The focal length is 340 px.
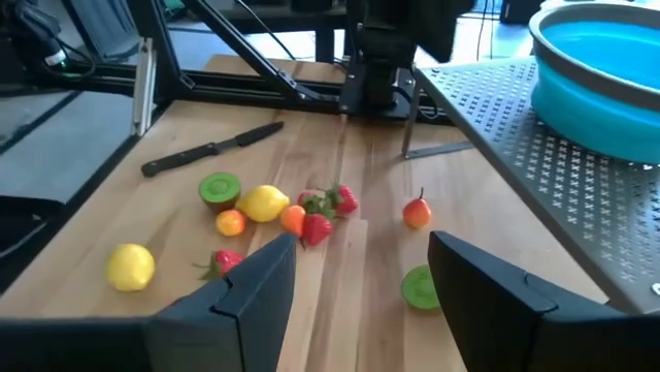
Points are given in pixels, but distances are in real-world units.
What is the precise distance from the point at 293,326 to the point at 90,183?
13.42 inches

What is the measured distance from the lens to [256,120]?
1.814ft

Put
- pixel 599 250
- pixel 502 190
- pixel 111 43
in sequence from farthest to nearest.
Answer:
pixel 111 43, pixel 502 190, pixel 599 250

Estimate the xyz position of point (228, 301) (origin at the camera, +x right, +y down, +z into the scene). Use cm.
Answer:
(-2.0, 2.1, 6.1)

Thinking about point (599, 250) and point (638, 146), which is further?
point (638, 146)

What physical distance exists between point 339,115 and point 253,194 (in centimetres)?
24.5

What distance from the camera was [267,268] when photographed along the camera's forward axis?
76mm

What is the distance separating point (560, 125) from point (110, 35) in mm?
3053

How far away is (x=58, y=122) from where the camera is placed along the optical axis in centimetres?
187.8

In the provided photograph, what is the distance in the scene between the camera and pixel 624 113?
0.797ft

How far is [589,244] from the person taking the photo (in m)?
0.23

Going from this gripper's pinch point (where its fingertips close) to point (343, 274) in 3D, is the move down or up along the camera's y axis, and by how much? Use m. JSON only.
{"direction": "down", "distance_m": 0.077}

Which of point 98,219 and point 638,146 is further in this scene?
point 98,219

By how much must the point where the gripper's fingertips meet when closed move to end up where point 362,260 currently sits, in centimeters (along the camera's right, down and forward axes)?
(1.8, 6.6, 26.2)

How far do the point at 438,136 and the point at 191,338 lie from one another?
533 millimetres

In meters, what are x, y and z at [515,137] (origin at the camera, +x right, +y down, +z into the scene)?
(0.167, -0.044, 0.311)

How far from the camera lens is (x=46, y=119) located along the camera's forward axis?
189.7 cm

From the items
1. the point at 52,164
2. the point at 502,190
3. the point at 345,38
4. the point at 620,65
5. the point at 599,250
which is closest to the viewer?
the point at 599,250

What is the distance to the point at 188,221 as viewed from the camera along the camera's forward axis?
401 mm

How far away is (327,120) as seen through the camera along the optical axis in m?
0.56

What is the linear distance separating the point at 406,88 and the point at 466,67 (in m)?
0.17

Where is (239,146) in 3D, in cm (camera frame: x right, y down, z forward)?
(-14.6, -5.9, 50.4)

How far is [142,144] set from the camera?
50.0 cm

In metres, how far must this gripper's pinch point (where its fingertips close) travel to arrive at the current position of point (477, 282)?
0.04

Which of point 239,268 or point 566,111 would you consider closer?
point 239,268

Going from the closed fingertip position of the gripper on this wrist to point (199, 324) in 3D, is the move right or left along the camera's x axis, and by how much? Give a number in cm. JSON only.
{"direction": "left", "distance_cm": 3.1}
